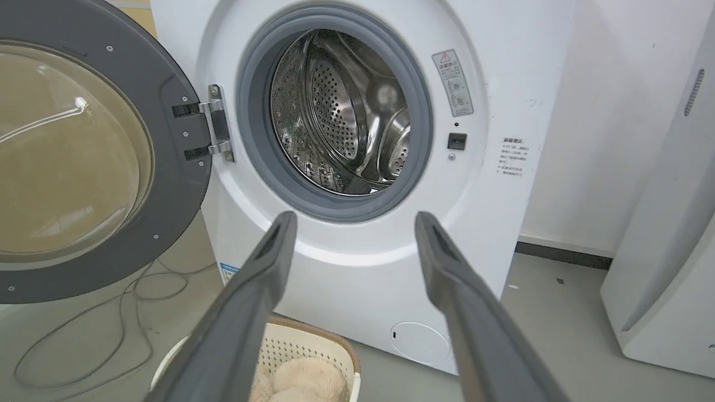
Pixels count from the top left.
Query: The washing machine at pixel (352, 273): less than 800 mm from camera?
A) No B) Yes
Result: B) Yes
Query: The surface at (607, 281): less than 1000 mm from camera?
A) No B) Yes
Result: B) Yes
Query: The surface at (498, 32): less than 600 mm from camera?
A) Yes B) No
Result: A) Yes
